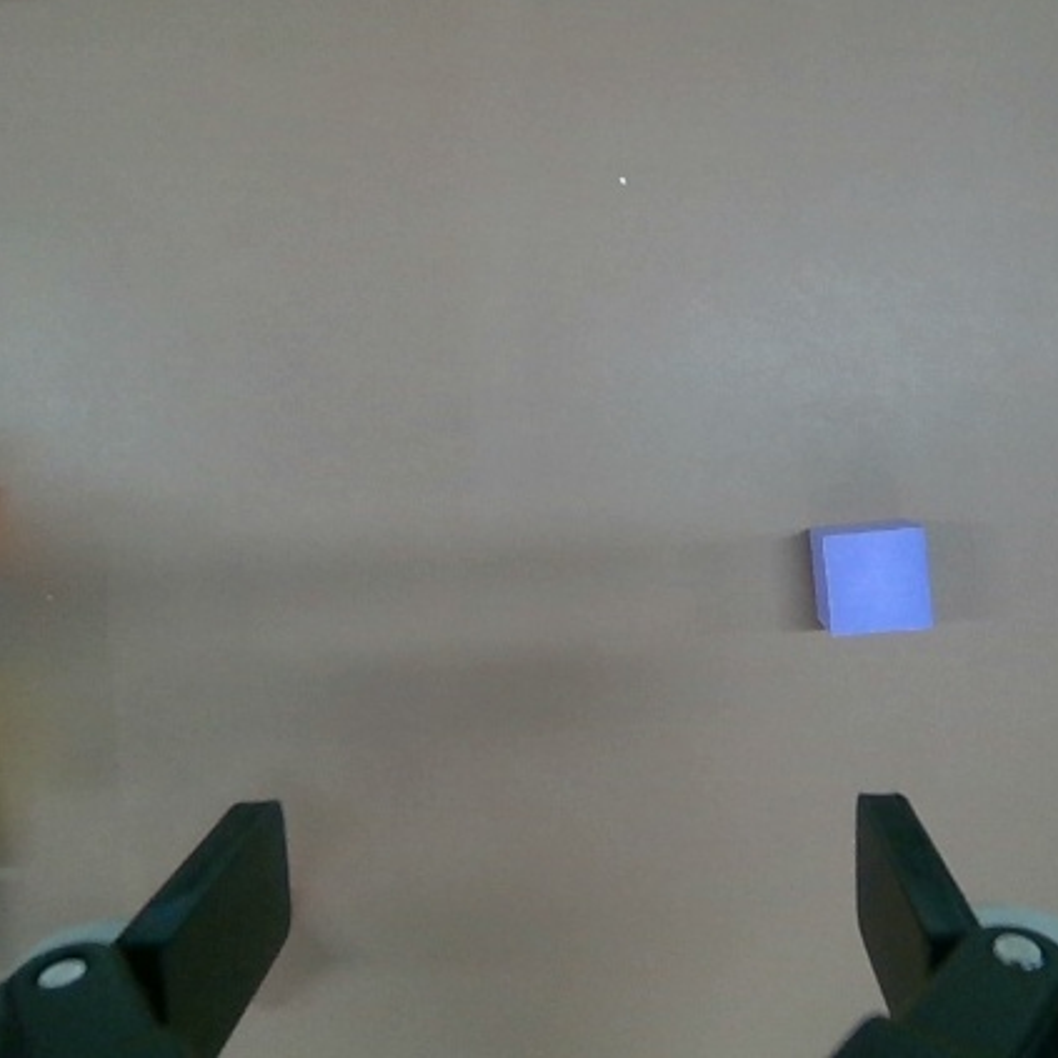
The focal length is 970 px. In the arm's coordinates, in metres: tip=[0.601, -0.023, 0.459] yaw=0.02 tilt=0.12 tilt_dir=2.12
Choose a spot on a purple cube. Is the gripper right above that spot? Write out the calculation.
Purple cube: pixel (871, 569)
Where the gripper would land: (659, 546)
Gap right in the image ≈ 0.126 m
Gap up in the image ≈ -0.009 m
Image right, in the arm's axes = (cos(yaw), sin(yaw)) = (cos(0.02), sin(0.02)) = (1.000, 0.020)
Image up, in the arm's axes = (-sin(yaw), cos(yaw)) = (-0.020, 1.000)
Move = gap right · image right + gap up · image up = 0.126 · (1.000, 0.020) + (-0.009) · (-0.020, 1.000) = (0.126, -0.006) m
Goal = tip + move = (0.601, -0.023) + (0.126, -0.006) = (0.727, -0.029) m
Length of the move = √(0.126² + (-0.006)²) = 0.126 m
Lined up (within 0.02 m)? 0.126 ≥ 0.02, so no
